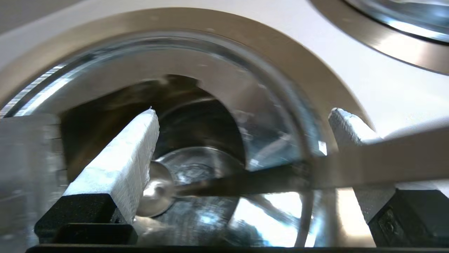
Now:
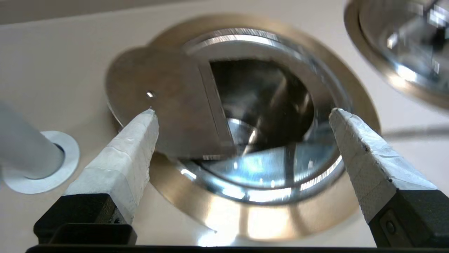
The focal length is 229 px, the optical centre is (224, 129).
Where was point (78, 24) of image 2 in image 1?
out of view
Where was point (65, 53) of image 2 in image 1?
out of view
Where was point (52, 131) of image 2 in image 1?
out of view
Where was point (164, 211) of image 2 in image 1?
out of view
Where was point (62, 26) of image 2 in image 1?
out of view
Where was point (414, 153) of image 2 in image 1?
out of view
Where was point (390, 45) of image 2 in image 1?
out of view
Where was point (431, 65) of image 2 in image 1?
out of view
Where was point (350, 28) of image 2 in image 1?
out of view
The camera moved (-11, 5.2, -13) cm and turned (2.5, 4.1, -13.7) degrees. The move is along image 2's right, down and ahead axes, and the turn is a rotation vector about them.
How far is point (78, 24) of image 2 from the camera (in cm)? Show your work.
In image 1: out of view, so can't triangulate
Depth by eye ≈ 30.0 cm
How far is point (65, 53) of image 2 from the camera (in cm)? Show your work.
In image 1: out of view, so can't triangulate
Depth by eye ≈ 27.6 cm
